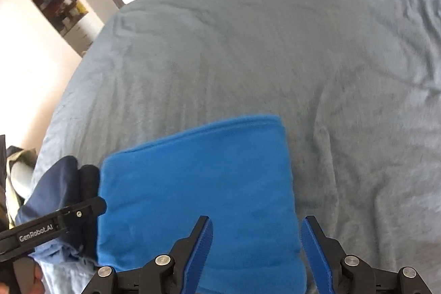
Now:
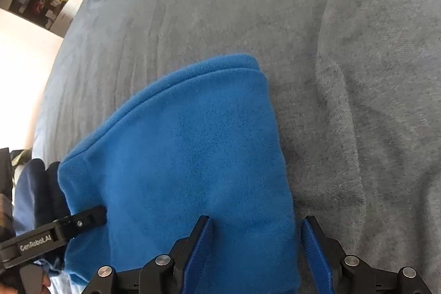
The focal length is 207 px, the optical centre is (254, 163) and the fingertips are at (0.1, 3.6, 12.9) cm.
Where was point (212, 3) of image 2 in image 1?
[249, 72]
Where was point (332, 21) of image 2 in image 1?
[326, 101]
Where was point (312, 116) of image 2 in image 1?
[309, 156]
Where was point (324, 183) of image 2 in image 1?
[316, 192]
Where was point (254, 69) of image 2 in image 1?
[280, 124]
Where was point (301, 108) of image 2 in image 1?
[303, 151]
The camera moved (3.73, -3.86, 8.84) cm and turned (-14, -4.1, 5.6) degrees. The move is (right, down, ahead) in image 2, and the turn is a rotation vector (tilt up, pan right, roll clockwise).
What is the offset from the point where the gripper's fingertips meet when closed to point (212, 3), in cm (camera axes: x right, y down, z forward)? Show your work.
In image 1: (249, 72)
Lens distortion: too large to triangulate
Depth ≈ 16.2 cm
Right of the camera ≈ -4.4 cm
Down from the camera ≈ -16.5 cm
From the fingertips = (right, down, depth) - fingertips = (-4.4, -16.5, 16.2) - (0.1, 3.6, 12.9) = (-4.5, -20.1, 3.3) cm
Is that point where the fingertips would close? no
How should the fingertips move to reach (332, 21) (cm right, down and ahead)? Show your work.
In image 1: (326, 101)
Lens distortion: too large to triangulate
Depth ≈ 12.0 cm
Right of the camera ≈ 5.8 cm
Down from the camera ≈ -10.6 cm
From the fingertips = (right, down, depth) - fingertips = (5.8, -10.6, 12.0) - (0.1, 3.6, 12.9) = (5.7, -14.2, -0.9) cm
Is that point where the fingertips would close? no
